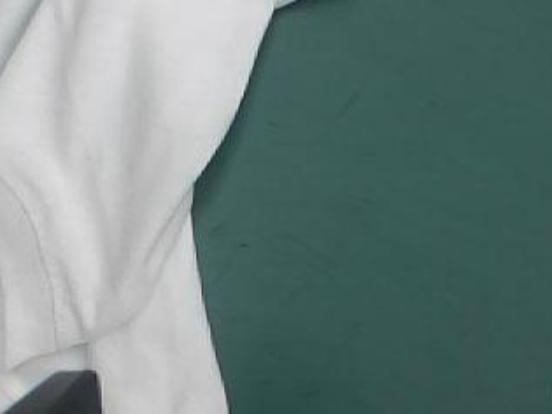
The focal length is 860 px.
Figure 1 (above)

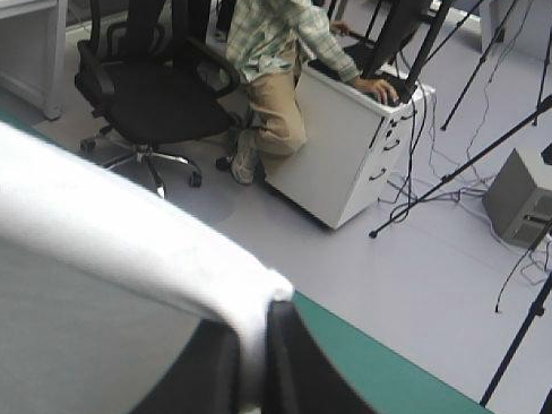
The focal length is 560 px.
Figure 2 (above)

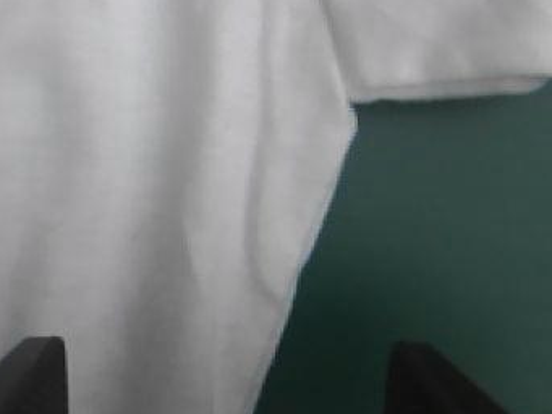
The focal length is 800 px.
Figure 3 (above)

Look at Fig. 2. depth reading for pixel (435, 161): 3.093m
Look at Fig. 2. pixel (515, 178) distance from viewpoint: 2.688m
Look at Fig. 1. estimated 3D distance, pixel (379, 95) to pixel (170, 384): 0.154m
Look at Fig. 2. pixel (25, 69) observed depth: 2.480m
